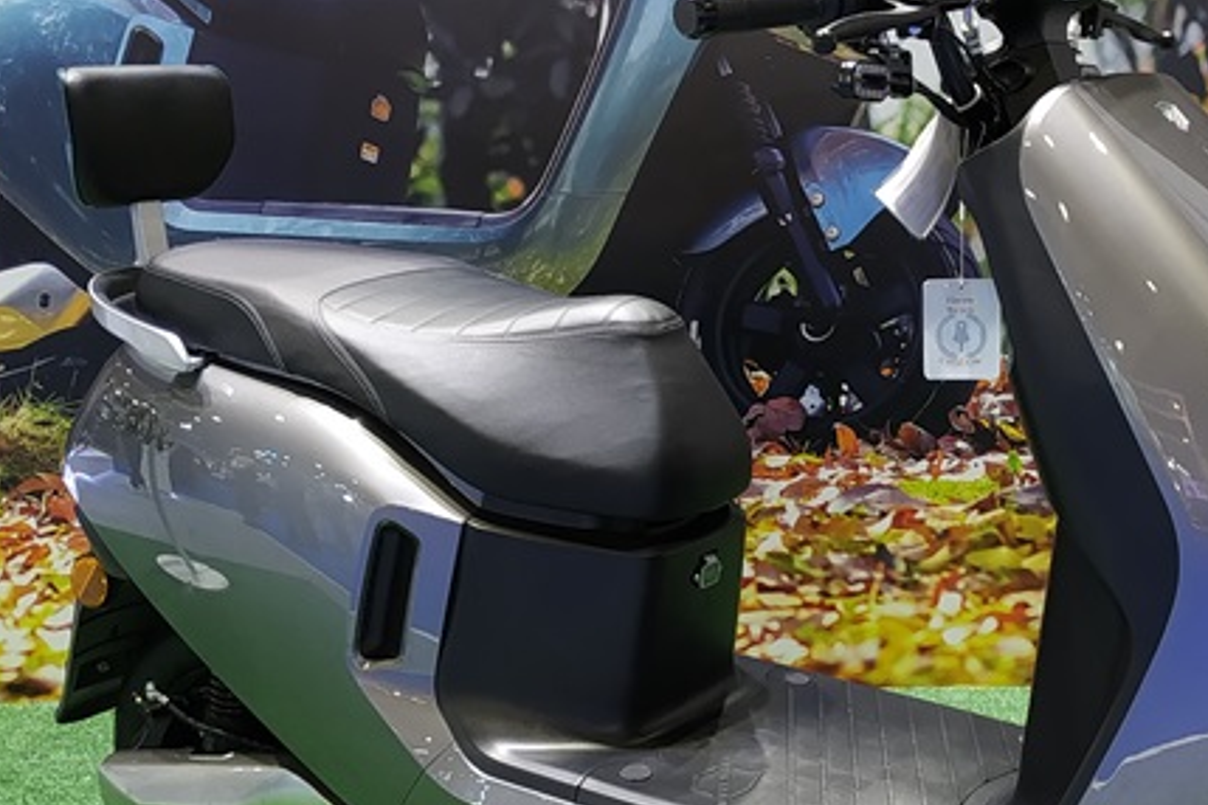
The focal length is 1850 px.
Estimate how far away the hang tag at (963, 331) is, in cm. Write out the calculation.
Edges: (963, 277), (963, 382)
Physical size ≈ 8.9 cm
Size in the image = 382 - 277 = 105 px
Distance = focal length · physical size / size in the image = 1850 · 8.9 / 105 = 156.8 cm
